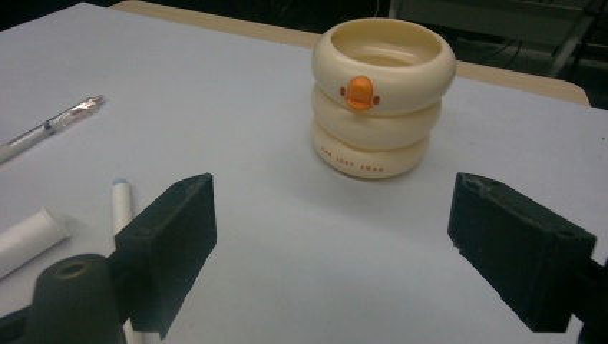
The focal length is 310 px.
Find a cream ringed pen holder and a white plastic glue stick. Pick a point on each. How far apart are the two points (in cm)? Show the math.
Cream ringed pen holder: pixel (379, 89), depth ≈ 19.5 cm
White plastic glue stick: pixel (39, 232), depth ≈ 20.2 cm
Offset across the image ≈ 23.8 cm
Depth offset = 20.2 - 19.5 = 0.7 cm
Distance = √(offset across the image² + depth offset²) = √(23.8² + 0.7²) = 23.8 cm
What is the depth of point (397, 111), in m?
0.205
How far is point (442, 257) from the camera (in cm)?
21.2
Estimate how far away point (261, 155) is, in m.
0.282
